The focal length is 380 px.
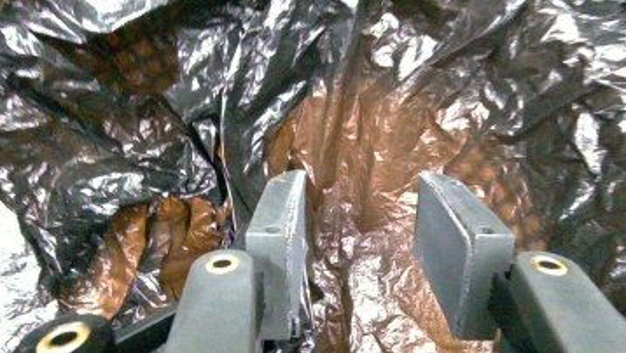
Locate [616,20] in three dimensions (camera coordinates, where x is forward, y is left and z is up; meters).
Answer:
(0.129, -0.107, 0.055)

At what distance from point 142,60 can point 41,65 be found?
1.43 inches

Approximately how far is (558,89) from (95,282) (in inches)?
8.52

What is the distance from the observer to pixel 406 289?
0.203 m

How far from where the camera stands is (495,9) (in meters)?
0.146

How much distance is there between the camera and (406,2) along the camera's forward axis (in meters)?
0.166

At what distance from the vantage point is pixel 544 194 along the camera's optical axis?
0.147m

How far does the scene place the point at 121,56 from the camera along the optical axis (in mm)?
155

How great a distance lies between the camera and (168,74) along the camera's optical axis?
0.168 meters

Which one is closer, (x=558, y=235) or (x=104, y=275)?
(x=558, y=235)

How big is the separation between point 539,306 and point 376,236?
15.7 centimetres

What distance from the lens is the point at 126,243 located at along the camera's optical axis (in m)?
0.189

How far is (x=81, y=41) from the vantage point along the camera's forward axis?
140mm

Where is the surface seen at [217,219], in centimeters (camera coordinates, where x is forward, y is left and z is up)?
(21.1, 5.2, -2.4)

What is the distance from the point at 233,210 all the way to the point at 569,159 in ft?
0.436

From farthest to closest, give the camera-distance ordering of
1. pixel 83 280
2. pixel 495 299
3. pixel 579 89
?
pixel 83 280
pixel 579 89
pixel 495 299

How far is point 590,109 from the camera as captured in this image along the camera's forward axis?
128mm

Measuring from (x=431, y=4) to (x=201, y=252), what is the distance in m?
0.169

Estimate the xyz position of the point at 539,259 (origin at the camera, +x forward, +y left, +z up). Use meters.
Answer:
(0.068, -0.042, -0.015)

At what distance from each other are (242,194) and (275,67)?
2.29 inches

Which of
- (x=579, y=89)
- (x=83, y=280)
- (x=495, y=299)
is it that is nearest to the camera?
(x=495, y=299)

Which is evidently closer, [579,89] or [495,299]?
[495,299]

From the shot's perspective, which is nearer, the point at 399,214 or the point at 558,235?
the point at 558,235
